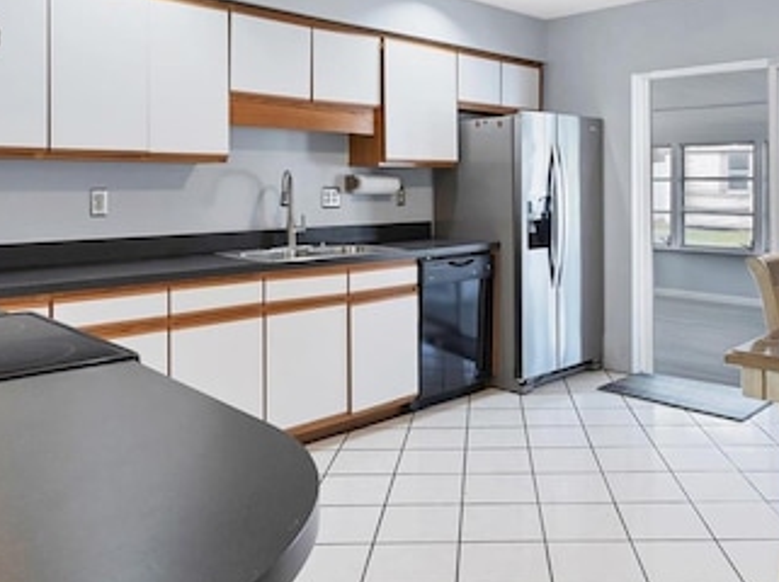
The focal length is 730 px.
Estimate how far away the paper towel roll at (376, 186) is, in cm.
423.4
